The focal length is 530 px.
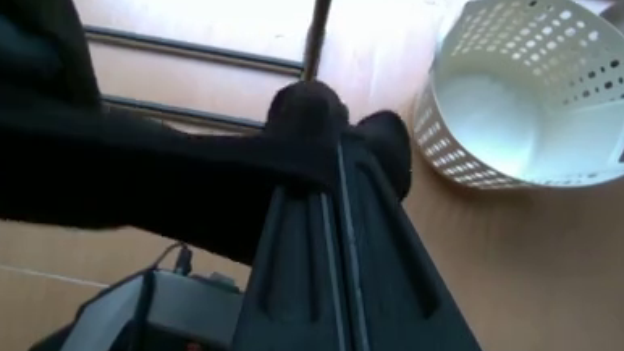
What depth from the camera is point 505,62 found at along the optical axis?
125.9cm

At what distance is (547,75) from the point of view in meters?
1.220

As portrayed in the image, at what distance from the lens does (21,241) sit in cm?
118.6

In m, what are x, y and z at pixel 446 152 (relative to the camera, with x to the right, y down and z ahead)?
(0.273, -0.046, 1.074)

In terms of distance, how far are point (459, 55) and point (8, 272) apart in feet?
3.805

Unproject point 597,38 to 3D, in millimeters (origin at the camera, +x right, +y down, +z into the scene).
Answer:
(560, -270, 1050)

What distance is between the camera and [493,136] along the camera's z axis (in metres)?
1.288

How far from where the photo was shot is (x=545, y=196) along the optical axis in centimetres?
130.9

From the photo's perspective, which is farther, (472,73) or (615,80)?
(472,73)

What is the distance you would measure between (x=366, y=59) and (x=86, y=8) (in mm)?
692

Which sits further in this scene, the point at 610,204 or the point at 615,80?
the point at 610,204

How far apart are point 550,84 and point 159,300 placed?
3.212ft

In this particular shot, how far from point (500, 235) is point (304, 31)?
68.6 centimetres

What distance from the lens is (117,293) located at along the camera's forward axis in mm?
956

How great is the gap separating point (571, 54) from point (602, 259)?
0.519 meters

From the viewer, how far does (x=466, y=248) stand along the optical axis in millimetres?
1278

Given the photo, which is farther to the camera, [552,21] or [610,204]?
[610,204]

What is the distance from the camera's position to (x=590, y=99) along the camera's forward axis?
113.0 centimetres

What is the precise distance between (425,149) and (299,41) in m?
0.402

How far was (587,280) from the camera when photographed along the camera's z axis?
4.247ft

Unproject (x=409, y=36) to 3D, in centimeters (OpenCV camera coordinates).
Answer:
(24.1, -34.3, 130.6)
